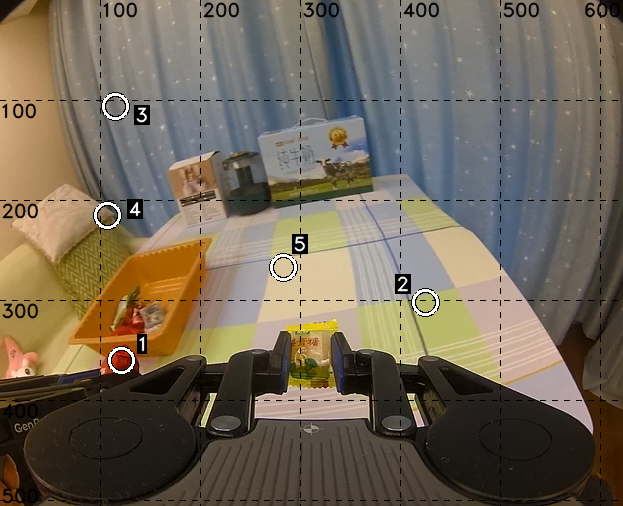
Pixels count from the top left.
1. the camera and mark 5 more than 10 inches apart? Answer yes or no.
yes
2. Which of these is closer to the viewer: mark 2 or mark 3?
mark 2
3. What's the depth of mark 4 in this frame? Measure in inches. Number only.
47.7
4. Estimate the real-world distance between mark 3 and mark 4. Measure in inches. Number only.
22.3
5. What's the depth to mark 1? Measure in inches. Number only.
6.5
